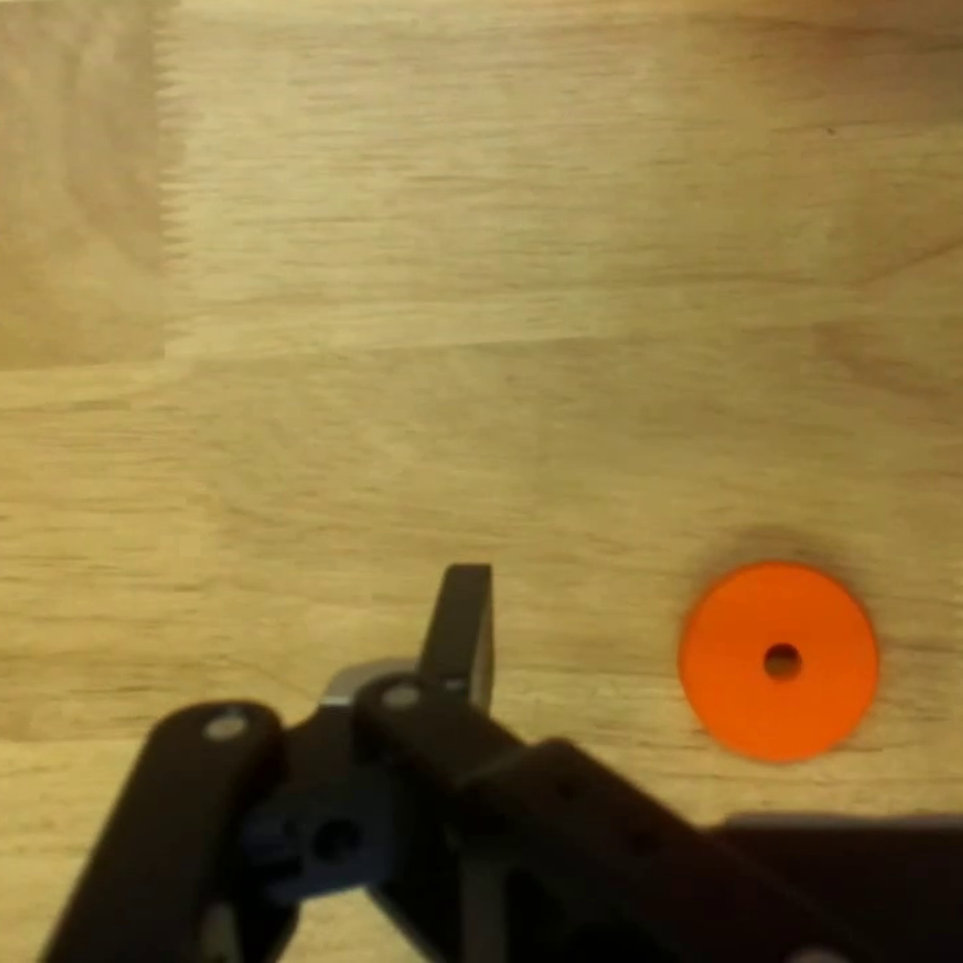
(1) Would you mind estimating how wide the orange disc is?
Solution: 35 millimetres
